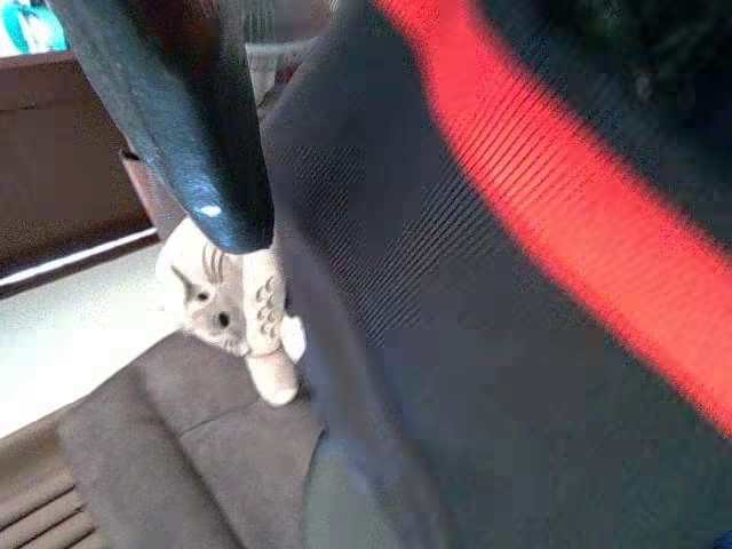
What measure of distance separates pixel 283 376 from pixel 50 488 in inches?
19.68

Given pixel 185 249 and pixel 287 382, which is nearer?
pixel 185 249

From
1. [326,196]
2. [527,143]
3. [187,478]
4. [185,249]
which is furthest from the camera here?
[187,478]

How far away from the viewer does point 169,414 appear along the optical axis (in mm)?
798

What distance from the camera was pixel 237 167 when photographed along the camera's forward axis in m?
0.068

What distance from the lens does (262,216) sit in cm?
8.5

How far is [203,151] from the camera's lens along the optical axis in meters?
0.063

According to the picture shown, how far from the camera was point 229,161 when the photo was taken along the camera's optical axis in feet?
0.217

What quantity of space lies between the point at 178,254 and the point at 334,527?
1.527 feet

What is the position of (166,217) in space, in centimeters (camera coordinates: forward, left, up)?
(72.9, 32.5, 10.2)

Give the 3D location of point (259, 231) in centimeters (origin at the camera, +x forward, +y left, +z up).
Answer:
(8.7, 2.1, 0.9)

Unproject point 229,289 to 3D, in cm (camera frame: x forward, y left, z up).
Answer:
(64.9, 19.8, -1.3)

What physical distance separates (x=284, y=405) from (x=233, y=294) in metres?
0.230

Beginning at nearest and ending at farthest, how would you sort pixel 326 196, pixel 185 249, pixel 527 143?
pixel 527 143
pixel 326 196
pixel 185 249

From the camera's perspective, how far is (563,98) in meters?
0.066

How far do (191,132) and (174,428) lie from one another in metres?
0.842

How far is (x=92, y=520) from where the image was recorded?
0.744 meters

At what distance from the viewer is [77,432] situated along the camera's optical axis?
798 millimetres

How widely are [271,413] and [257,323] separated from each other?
17.2 centimetres

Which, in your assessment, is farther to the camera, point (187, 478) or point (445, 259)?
point (187, 478)

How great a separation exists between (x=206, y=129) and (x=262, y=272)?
1.980 feet

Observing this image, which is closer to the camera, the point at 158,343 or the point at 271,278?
the point at 271,278

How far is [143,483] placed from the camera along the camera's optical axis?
75.1cm
